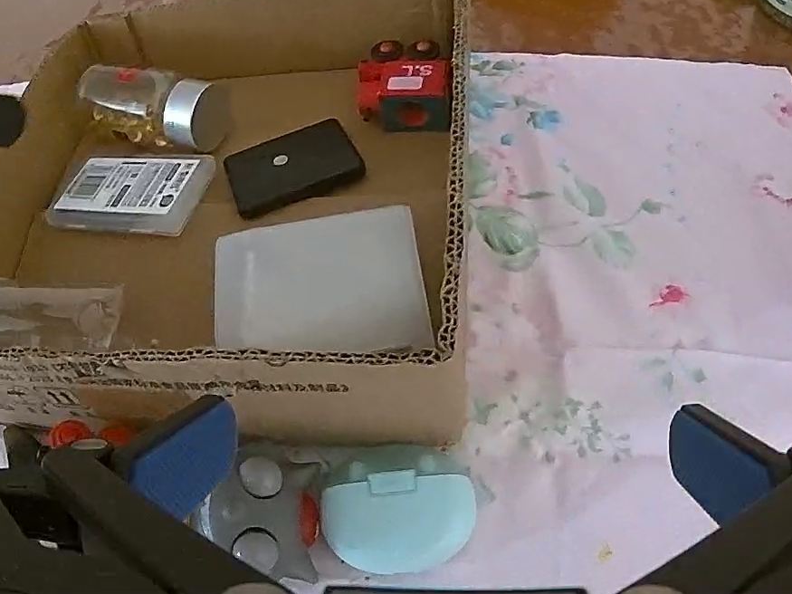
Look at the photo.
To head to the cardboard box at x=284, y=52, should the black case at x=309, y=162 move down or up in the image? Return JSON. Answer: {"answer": "up"}
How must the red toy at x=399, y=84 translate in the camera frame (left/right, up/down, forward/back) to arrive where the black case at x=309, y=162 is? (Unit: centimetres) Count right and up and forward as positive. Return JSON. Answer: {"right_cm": -4.6, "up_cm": -4.2, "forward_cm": -0.7}
